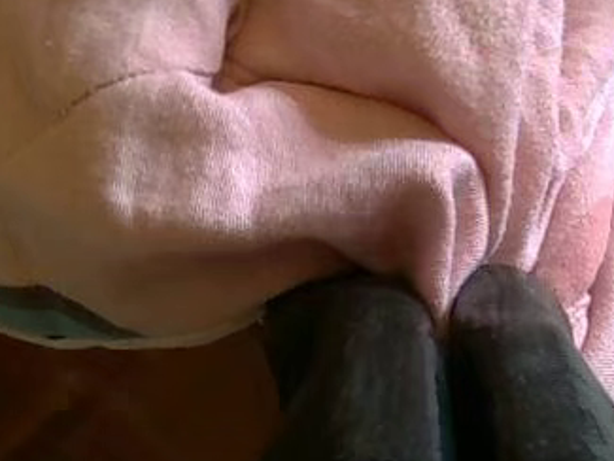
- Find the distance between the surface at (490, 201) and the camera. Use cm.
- About 8.6 cm.
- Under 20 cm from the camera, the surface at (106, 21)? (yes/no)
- Yes.
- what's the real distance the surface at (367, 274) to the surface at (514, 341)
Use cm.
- About 1.7 cm.
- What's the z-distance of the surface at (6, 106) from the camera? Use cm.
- About 8.7 cm.
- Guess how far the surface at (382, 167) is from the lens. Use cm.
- About 7.9 cm.
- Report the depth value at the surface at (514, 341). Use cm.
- About 7.0 cm.
